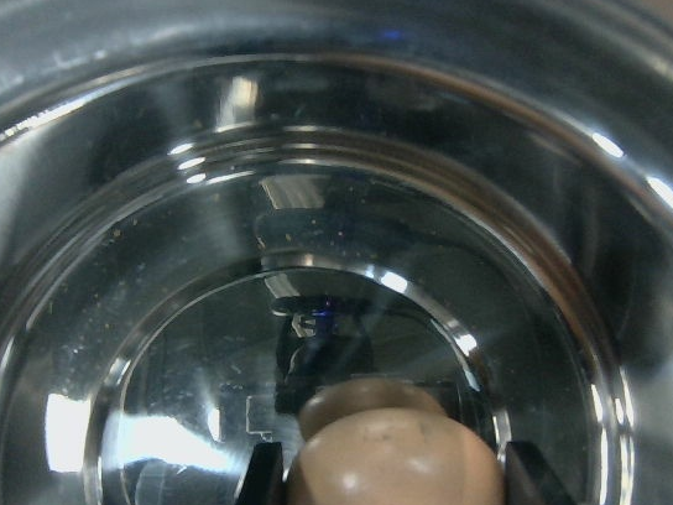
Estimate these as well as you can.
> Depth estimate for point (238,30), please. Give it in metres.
0.106
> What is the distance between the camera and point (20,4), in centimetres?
9.8
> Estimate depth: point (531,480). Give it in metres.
0.129
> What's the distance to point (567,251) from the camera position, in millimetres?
160
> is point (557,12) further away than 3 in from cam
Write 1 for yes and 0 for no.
1
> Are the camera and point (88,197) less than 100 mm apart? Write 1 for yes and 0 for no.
0
